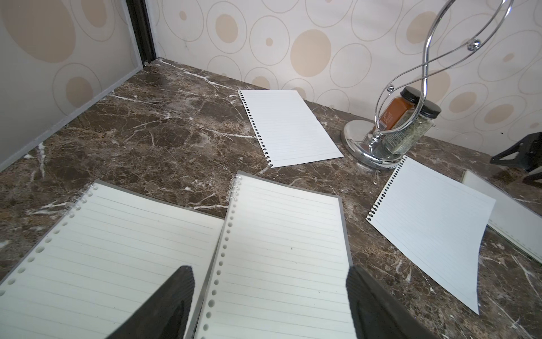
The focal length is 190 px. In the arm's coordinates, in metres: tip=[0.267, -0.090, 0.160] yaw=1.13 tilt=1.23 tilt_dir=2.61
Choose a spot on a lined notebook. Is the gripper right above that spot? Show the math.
Lined notebook: at (275, 293)
Where the gripper would land: (235, 319)
Offset right in the picture ≈ 0.044 m
Offset up in the picture ≈ 0.023 m
Picture right, in the arm's axes = (cos(yaw), sin(yaw)) = (cos(1.13), sin(1.13)) = (0.427, 0.904)
Picture up, in the arm's axes = (-sin(yaw), cos(yaw)) = (-0.904, 0.427)
Move = offset right · picture right + offset up · picture up = 0.044 · (0.427, 0.904) + 0.023 · (-0.904, 0.427) = (-0.002, 0.050) m
Target = tip + move = (0.267, -0.090) + (-0.002, 0.050) = (0.265, -0.040) m
Length of the move = √((-0.002)² + 0.050²) = 0.050 m
Lined up (within 0.02 m)? 0.050 ≥ 0.02, so no
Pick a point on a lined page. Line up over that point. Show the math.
Lined page: at (294, 139)
Where the gripper would land: (235, 319)
Offset right in the picture ≈ 0.094 m
Offset up in the picture ≈ 0.300 m
Picture right, in the arm's axes = (cos(yaw), sin(yaw)) = (cos(1.13), sin(1.13)) = (0.427, 0.904)
Picture up, in the arm's axes = (-sin(yaw), cos(yaw)) = (-0.904, 0.427)
Move = offset right · picture right + offset up · picture up = 0.094 · (0.427, 0.904) + 0.300 · (-0.904, 0.427) = (-0.231, 0.213) m
Target = tip + move = (0.267, -0.090) + (-0.231, 0.213) = (0.036, 0.123) m
Length of the move = √((-0.231)² + 0.213²) = 0.314 m
Lined up to begin with (within 0.02 m)? 0.314 ≥ 0.02, so no
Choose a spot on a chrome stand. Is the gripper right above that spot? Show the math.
Chrome stand: at (362, 136)
Where the gripper would land: (235, 319)
Offset right in the picture ≈ 0.255 m
Offset up in the picture ≈ 0.326 m
Picture right, in the arm's axes = (cos(yaw), sin(yaw)) = (cos(1.13), sin(1.13)) = (0.427, 0.904)
Picture up, in the arm's axes = (-sin(yaw), cos(yaw)) = (-0.904, 0.427)
Move = offset right · picture right + offset up · picture up = 0.255 · (0.427, 0.904) + 0.326 · (-0.904, 0.427) = (-0.186, 0.370) m
Target = tip + move = (0.267, -0.090) + (-0.186, 0.370) = (0.081, 0.280) m
Length of the move = √((-0.186)² + 0.370²) = 0.414 m
Lined up (within 0.02 m)? 0.414 ≥ 0.02, so no
